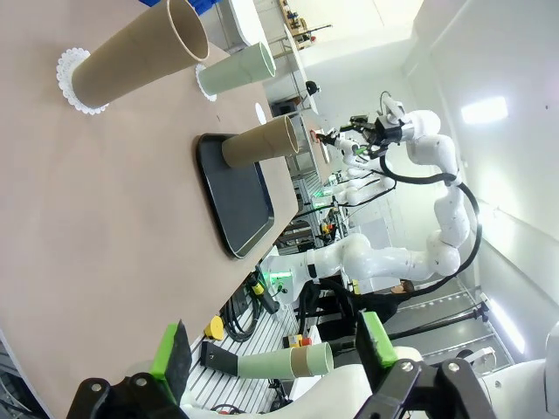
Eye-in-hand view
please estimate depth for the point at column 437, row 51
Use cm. About 388.4 cm.
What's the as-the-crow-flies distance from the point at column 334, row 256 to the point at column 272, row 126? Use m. About 0.580 m.
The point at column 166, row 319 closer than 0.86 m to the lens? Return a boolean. True
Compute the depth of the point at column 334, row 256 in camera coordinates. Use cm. About 107.1 cm.
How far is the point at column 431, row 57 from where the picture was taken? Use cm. About 414.2 cm.
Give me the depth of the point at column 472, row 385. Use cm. About 7.9 cm.
